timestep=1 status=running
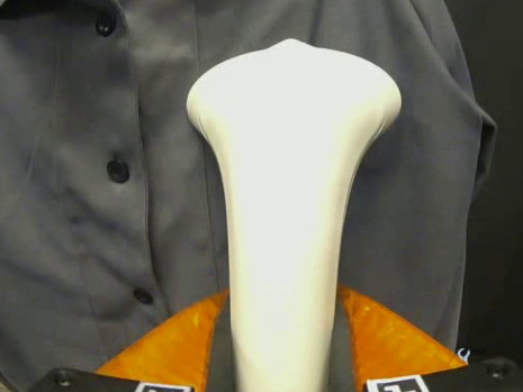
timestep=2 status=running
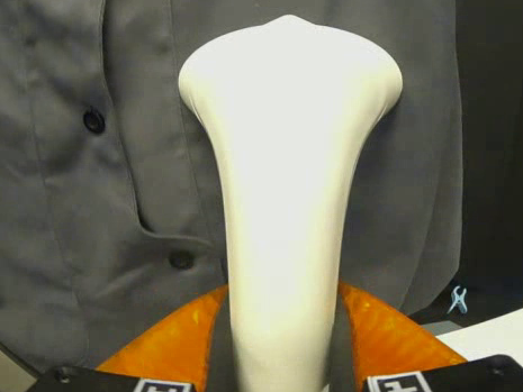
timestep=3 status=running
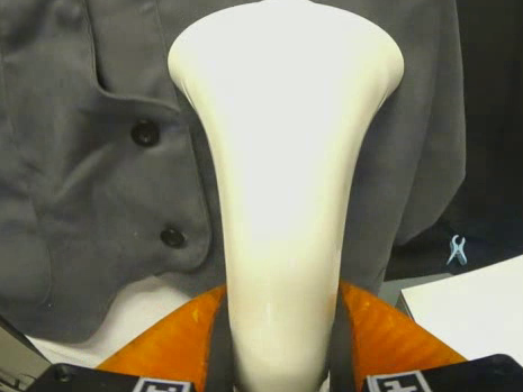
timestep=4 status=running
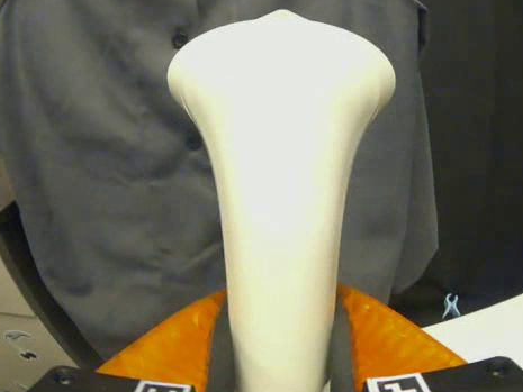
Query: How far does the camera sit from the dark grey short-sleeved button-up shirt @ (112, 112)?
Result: 31.7 cm
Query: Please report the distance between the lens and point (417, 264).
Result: 42.5 cm
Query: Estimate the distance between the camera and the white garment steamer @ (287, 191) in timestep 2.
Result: 12.4 cm
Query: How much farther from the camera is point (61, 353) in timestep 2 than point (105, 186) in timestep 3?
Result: 5.3 cm
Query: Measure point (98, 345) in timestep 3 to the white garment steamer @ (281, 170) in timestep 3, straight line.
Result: 31.0 cm
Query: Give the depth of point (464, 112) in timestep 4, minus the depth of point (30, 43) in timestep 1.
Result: 80.2 cm
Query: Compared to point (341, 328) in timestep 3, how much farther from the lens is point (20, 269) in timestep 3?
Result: 13.0 cm
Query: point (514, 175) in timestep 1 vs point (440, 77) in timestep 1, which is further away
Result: Point (514, 175) in timestep 1
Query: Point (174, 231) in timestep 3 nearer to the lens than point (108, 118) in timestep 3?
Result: No
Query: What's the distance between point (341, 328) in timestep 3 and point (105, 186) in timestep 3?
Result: 16.9 cm
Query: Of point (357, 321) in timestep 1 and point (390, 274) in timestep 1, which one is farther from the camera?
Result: Point (390, 274) in timestep 1
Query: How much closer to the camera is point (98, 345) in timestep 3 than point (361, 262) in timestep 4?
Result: 6.5 cm
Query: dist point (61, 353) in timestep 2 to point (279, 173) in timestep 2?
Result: 29.4 cm
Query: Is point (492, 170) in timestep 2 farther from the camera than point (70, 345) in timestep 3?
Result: Yes
